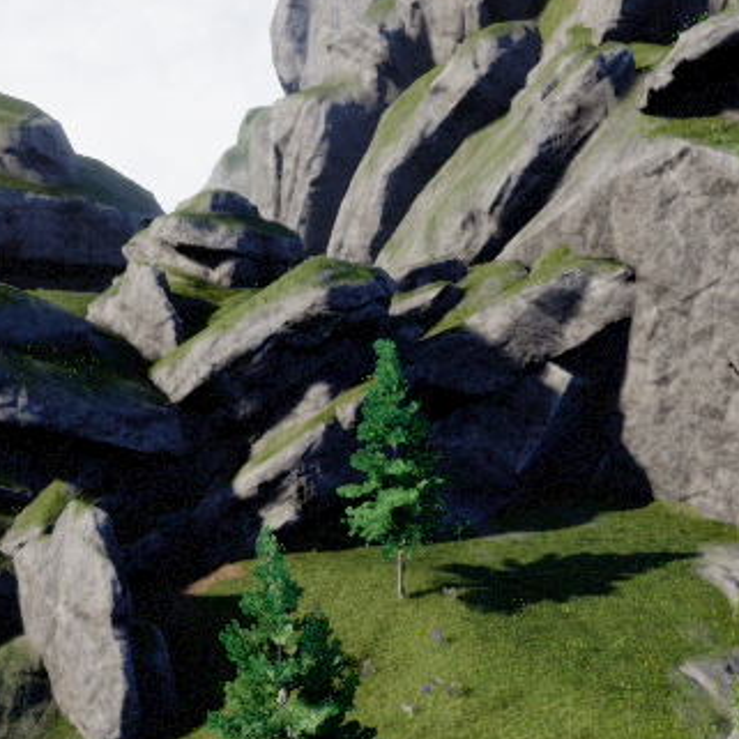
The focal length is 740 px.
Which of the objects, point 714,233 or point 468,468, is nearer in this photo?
point 714,233

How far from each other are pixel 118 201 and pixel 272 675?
55.1 meters

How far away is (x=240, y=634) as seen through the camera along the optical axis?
1625 cm

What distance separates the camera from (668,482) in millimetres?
37568

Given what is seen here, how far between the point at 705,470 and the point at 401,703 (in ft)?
64.7

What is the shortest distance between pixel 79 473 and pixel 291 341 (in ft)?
38.1

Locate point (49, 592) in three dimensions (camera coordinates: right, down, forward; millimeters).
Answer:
(-12904, 9086, 29210)

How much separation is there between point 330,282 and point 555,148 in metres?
23.5

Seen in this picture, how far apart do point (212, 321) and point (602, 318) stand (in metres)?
20.1

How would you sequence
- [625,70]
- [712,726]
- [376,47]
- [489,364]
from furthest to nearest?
1. [376,47]
2. [625,70]
3. [489,364]
4. [712,726]

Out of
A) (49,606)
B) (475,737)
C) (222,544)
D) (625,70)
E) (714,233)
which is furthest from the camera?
(625,70)

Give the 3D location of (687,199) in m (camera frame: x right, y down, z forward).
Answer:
(14.46, -7.61, 34.11)

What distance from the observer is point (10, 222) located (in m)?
52.8

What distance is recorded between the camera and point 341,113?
238 ft

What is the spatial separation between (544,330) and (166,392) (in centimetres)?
1936

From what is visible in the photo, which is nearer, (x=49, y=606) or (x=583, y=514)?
(x=49, y=606)

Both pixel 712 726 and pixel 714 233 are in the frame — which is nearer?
pixel 712 726

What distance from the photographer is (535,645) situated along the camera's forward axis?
25.9 meters

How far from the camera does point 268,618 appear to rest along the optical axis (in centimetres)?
1643

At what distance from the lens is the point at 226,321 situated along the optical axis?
34.6 meters

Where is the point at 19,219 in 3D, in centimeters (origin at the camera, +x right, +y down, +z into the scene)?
(-2455, -1029, 5320)

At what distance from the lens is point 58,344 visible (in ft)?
115

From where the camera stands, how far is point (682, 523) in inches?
1401
